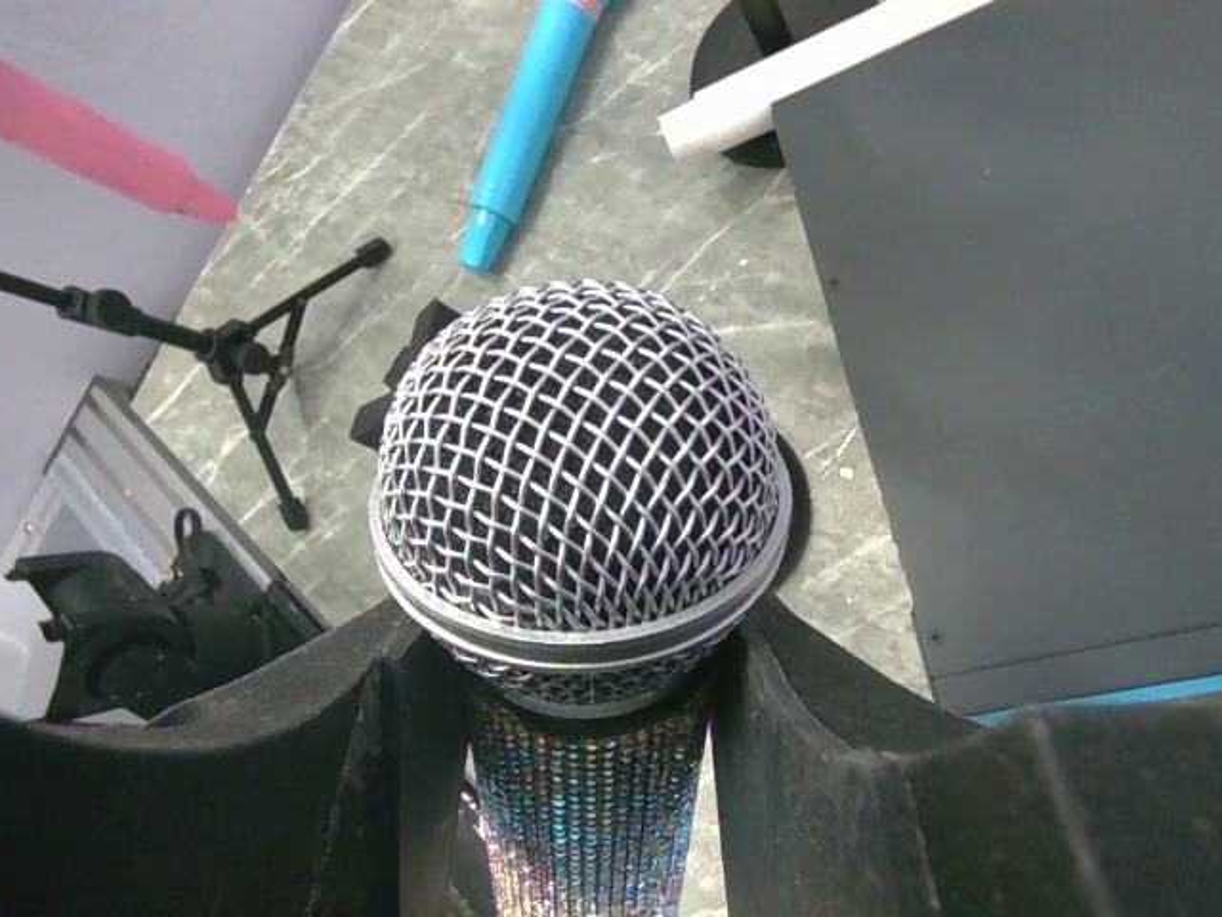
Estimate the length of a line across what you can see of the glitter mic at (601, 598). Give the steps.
Actual size ≈ 4.2 cm
Endpoints: (398, 598), (757, 598)
Size in the image = 757 - 398 = 359 px
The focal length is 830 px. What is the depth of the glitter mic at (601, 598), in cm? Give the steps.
Depth = focal length * actual size / size in the image = 830 * 4.2 / 359 = 9.7 cm
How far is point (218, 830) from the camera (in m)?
0.051
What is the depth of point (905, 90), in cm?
36.5
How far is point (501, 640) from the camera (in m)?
0.091
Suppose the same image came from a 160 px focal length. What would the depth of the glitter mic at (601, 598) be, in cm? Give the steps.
Depth = focal length * actual size / size in the image = 160 * 4.2 / 359 = 1.9 cm
